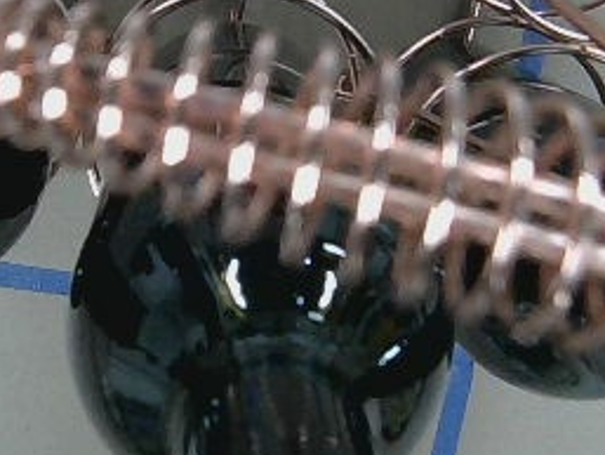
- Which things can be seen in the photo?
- A copper-coloured wire coil, glossy dark rounded objects, loops of thin wire and blue lines on a pale grey surface.
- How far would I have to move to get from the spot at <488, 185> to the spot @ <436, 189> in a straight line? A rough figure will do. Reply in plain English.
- It comes to 7 mm.
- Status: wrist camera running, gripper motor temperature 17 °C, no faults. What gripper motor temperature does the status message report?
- 17 °C
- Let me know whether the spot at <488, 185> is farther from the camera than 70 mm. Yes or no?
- yes
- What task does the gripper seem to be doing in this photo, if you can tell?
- Unclear, perhaps handling shiny objects
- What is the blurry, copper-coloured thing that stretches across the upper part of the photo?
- A coil of metal wire
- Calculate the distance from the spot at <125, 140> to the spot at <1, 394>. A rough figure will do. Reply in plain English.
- Looks like 292 mm.
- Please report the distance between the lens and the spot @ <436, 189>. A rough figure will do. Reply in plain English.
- That's 162 mm.
